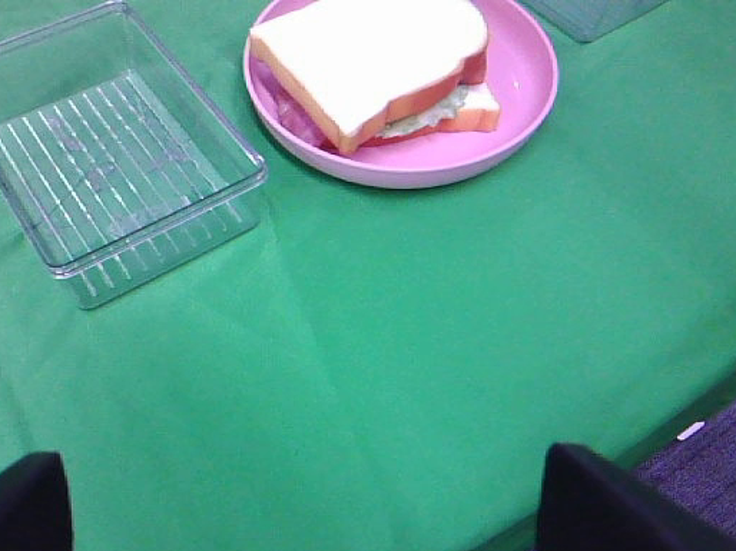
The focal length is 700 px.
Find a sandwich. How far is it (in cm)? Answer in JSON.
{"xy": [377, 59], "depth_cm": 46.4}
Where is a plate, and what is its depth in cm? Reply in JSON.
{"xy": [420, 156], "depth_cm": 46.6}
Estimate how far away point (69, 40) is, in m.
0.481
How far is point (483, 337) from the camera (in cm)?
40.1
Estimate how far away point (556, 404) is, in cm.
38.0
